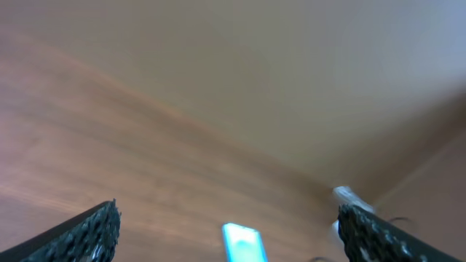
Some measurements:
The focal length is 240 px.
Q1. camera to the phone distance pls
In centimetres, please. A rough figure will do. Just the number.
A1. 38

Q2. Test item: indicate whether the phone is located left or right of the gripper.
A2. right

